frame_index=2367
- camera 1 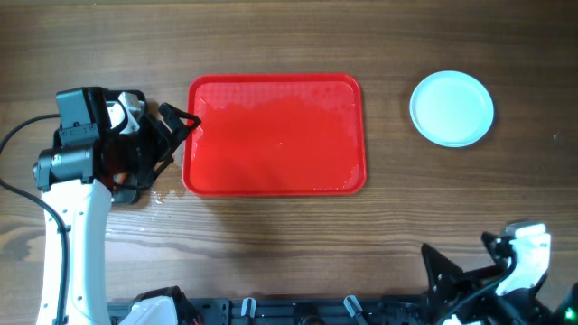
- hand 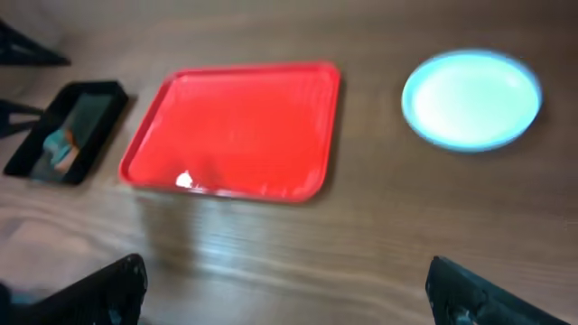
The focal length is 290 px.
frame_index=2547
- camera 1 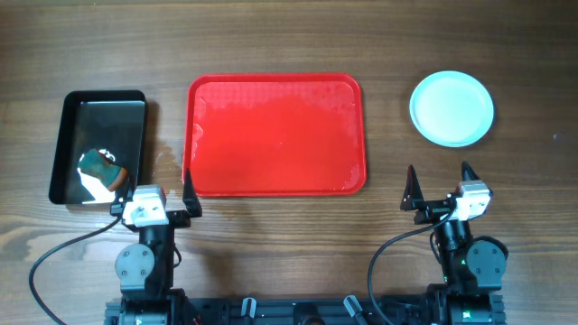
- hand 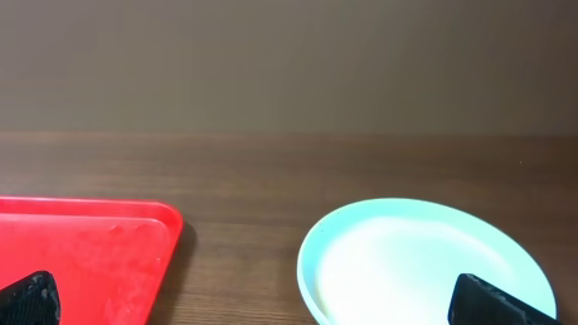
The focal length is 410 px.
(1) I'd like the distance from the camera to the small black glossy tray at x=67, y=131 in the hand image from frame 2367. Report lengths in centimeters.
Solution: Approximately 65.4 cm.
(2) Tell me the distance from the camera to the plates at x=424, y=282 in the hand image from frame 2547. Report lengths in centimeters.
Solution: Roughly 35.2 cm.
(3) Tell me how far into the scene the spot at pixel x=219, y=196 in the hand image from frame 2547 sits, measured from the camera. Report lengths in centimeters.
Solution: 46.7 cm.
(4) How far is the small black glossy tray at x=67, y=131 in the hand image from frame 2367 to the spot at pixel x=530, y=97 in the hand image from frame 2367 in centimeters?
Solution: I'd say 88.8 cm.
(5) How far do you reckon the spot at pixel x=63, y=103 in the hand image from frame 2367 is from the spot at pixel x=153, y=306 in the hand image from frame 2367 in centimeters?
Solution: 57.7 cm
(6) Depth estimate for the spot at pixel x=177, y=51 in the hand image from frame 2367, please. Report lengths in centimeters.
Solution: Estimated at 74.4 cm.
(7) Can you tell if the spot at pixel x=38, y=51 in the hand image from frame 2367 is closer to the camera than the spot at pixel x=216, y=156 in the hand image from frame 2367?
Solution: Yep.
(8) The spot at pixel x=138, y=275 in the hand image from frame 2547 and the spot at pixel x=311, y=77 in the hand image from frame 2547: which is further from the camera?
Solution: I think the spot at pixel x=311, y=77 in the hand image from frame 2547.
